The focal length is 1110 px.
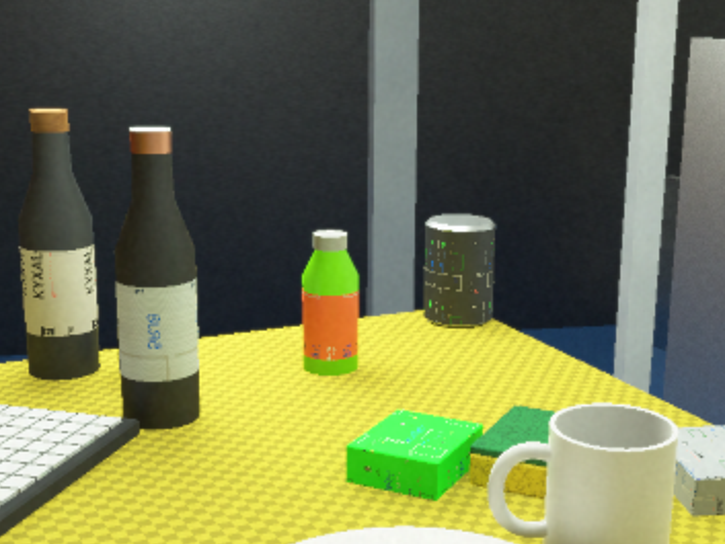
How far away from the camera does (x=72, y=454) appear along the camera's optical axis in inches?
31.70

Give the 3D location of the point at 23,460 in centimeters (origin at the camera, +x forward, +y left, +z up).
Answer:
(79.0, 23.0, -13.0)

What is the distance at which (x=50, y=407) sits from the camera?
939 millimetres

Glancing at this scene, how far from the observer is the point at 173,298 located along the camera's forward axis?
0.87 meters

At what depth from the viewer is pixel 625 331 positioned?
7.741ft

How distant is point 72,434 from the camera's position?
84.1 cm

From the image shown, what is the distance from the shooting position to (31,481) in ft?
2.49

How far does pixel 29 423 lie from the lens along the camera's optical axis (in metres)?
0.86

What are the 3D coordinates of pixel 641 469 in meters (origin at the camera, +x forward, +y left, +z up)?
(0.619, -0.160, -0.113)

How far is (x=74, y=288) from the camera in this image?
99.1 cm

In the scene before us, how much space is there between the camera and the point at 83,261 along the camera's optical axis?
0.99 metres
